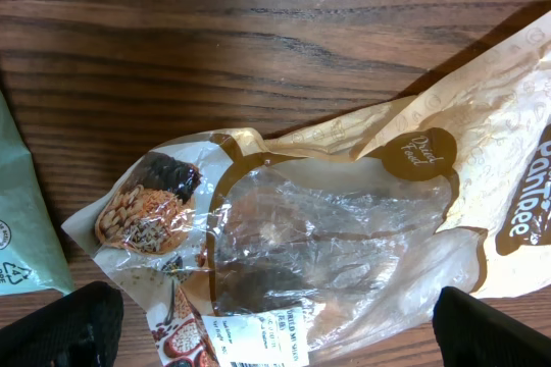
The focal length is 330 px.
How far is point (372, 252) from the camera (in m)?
0.122
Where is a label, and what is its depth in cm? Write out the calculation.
Pixel: (258, 339)
Opposite edges: (213, 345), (305, 336)
Span in pixels = sqrt((305 - 213)^2 + (345 - 336)^2) = 92 px
True span ≈ 3.6 cm
Distance = focal length * true span / span in pixels = 330 * 3.6 / 92 = 12.9 cm
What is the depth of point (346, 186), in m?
0.111
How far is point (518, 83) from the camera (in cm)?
11.8
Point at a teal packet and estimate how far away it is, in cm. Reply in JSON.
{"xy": [4, 251], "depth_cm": 11.0}
